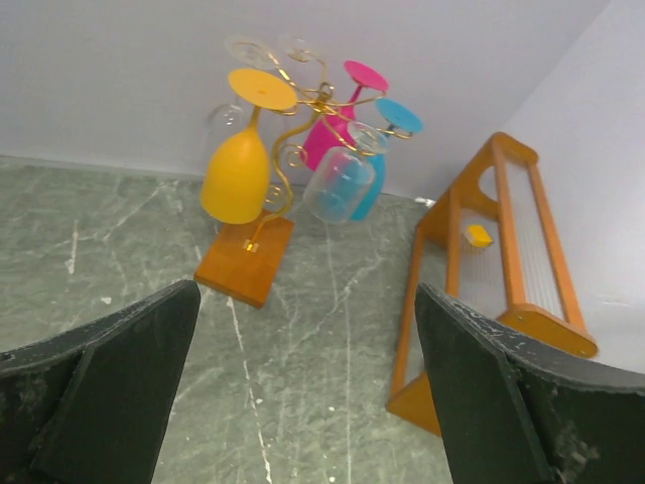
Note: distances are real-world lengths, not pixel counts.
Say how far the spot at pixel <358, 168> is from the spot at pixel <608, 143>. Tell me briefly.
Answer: Somewhere around 59.4 centimetres.
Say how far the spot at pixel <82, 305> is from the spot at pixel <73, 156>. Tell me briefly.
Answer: Somewhere around 30.5 centimetres.
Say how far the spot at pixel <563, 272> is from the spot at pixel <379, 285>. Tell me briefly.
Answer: Somewhere around 34.6 centimetres.
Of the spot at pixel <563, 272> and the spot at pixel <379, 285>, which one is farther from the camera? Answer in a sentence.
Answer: The spot at pixel <379, 285> is further away.
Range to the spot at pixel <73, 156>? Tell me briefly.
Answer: Depth: 69.2 centimetres.
